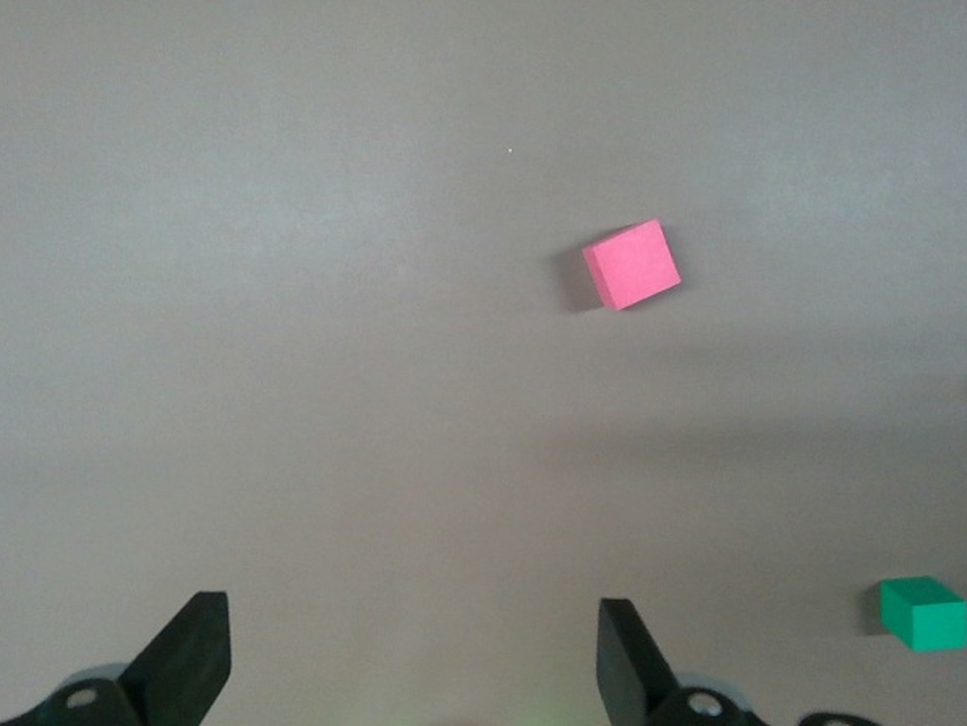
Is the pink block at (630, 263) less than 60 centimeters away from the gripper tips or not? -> yes
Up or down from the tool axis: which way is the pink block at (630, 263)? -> up
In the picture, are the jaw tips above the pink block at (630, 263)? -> no
